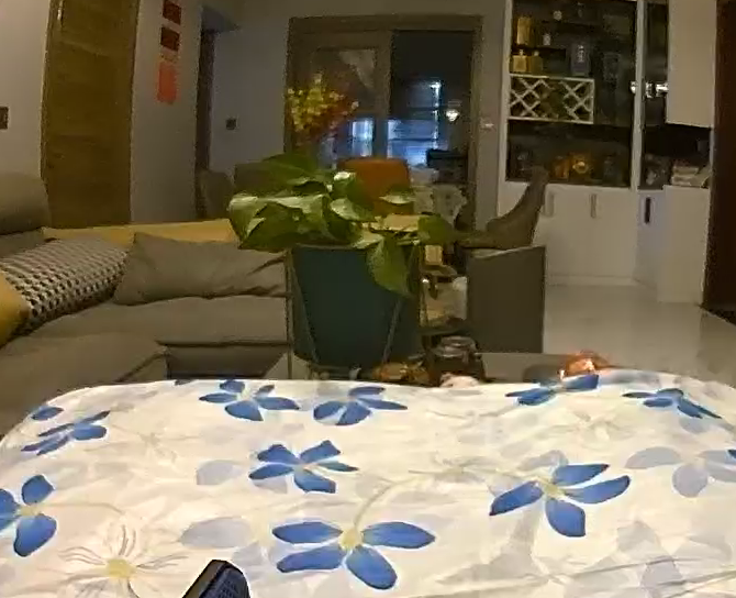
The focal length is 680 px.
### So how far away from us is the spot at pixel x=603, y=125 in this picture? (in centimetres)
486.8 centimetres

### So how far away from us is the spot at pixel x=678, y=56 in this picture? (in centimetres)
414.7 centimetres

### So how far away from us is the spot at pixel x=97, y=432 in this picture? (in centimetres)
57.2 centimetres

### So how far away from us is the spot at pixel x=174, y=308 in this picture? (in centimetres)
208.4 centimetres

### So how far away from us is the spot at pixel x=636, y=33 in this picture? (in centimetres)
468.9 centimetres

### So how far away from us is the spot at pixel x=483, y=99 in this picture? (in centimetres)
500.0 centimetres

